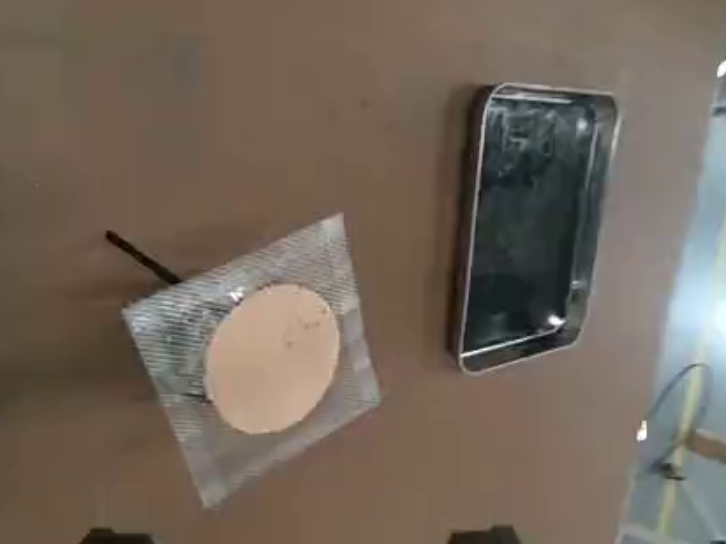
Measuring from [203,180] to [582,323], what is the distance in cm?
46.7

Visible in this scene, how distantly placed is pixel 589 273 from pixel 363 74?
1.172 ft

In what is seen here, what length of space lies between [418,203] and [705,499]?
3.46 meters

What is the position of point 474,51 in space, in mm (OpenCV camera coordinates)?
(92, -180, 579)

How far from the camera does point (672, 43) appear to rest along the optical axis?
0.77 meters

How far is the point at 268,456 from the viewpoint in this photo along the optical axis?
1.214 ft

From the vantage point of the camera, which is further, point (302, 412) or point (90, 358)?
point (90, 358)

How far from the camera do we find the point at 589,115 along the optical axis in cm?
69.6

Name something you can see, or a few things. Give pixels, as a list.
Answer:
- mesh [265,356]

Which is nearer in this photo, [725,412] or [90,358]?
[90,358]

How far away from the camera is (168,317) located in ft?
1.03

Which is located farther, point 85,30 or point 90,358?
point 90,358

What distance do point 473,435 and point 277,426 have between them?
1.239 feet

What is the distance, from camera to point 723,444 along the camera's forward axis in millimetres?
3016

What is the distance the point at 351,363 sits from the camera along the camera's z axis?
0.39m

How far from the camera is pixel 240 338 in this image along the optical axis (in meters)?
0.34

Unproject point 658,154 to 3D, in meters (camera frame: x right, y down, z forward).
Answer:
(0.339, -0.134, 0.801)

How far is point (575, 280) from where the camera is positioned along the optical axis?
2.433 feet
